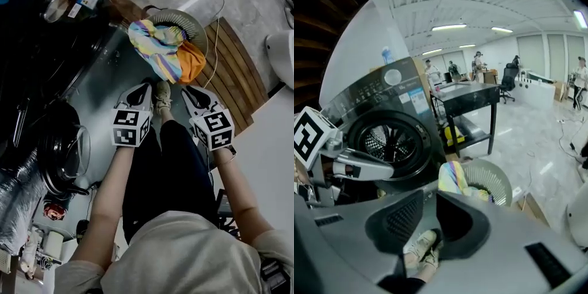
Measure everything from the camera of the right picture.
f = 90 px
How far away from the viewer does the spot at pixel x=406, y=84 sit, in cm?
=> 31.3 cm
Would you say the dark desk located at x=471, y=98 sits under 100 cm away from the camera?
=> yes
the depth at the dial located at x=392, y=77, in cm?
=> 26.6 cm
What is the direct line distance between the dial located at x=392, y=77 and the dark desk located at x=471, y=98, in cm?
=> 54.7 cm
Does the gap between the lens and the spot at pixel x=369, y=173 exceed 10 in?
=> no
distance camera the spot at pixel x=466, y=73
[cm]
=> 441.1 cm
